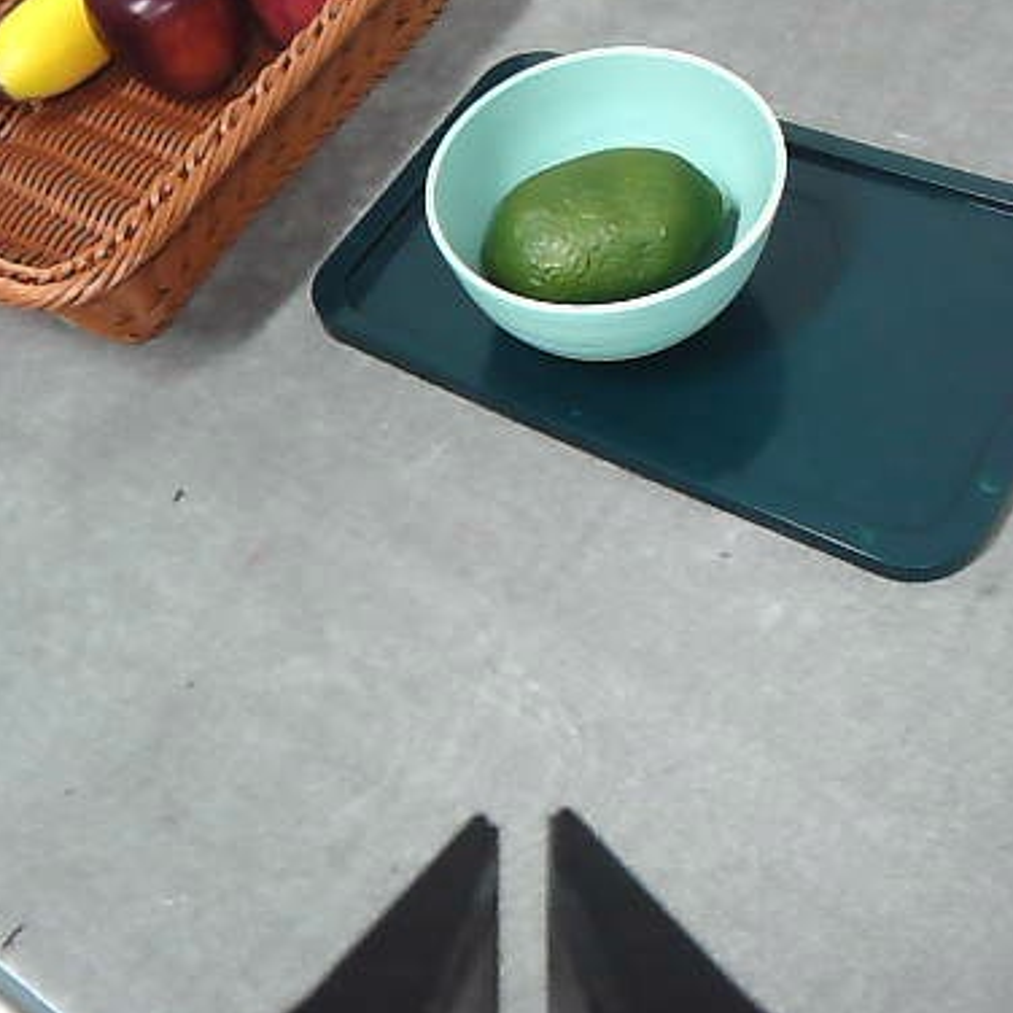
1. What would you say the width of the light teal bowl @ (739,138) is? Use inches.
Somewhere near 4.6 in.
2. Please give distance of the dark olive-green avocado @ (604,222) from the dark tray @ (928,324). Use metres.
Approximately 0.119 m.
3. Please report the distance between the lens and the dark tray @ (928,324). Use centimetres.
About 42.0 cm from the camera.
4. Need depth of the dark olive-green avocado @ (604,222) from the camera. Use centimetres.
Approximately 39.9 cm.
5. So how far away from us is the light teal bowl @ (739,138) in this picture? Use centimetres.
41.0 cm.
